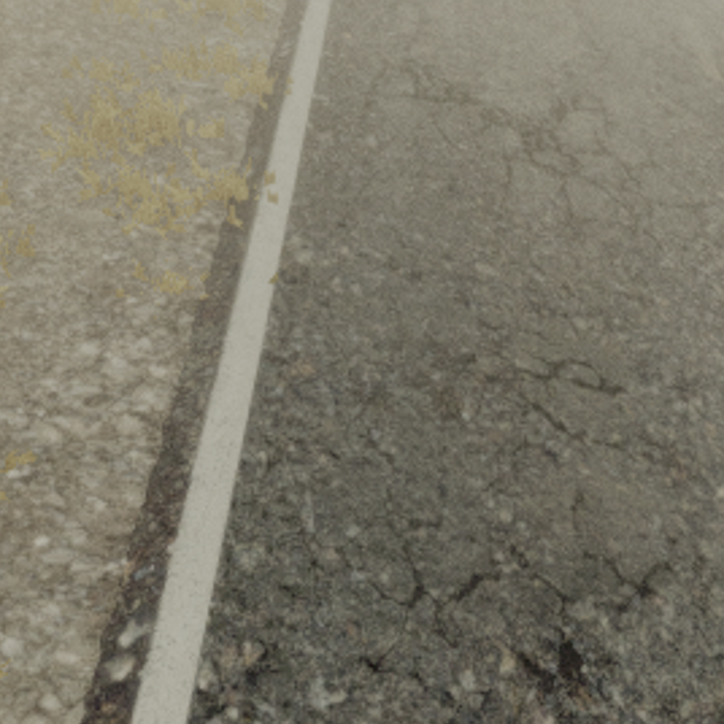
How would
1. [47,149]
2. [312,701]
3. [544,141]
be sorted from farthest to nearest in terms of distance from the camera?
[544,141] > [47,149] > [312,701]

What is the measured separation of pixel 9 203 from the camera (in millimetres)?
4944

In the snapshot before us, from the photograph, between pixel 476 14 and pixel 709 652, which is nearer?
pixel 709 652

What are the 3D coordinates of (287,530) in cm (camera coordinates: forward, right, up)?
(347, -27, -69)

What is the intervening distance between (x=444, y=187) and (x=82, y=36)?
2.62 meters

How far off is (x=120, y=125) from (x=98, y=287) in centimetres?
143

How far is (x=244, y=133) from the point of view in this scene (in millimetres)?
5969

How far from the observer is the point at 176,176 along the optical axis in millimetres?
5465

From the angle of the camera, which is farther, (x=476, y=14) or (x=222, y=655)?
(x=476, y=14)

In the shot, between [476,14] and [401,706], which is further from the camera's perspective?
[476,14]

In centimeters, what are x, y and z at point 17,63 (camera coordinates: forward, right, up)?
(605, -198, 171)

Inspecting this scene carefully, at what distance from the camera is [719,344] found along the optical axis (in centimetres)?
497

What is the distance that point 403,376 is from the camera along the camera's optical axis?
4269mm

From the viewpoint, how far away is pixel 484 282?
196 inches

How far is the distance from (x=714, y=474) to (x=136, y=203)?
332cm

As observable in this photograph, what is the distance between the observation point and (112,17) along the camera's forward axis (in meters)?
6.81

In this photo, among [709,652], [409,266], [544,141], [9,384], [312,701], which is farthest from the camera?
[544,141]

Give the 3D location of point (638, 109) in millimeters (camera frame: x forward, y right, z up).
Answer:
(7293, 2337, 2048)

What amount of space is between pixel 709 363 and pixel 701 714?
7.68 ft

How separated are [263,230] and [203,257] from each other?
13.9 inches

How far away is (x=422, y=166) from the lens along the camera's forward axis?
5.85 m

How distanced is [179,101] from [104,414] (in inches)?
113

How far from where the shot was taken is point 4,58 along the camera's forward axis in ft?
19.9
